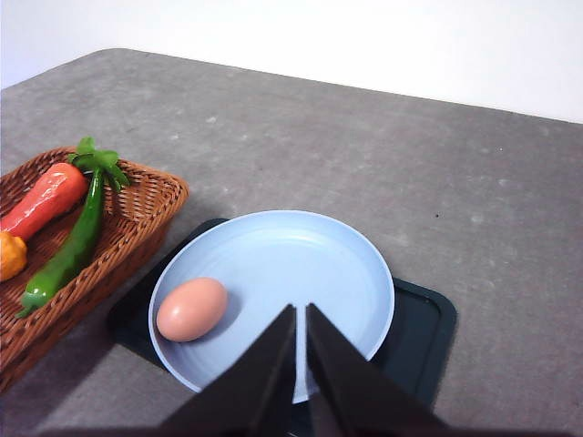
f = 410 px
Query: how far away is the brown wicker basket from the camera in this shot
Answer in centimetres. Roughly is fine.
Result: 36cm.
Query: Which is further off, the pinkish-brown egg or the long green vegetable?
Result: The long green vegetable.
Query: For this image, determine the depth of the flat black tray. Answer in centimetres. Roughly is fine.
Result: 35cm.
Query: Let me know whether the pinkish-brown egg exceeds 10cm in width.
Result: No.
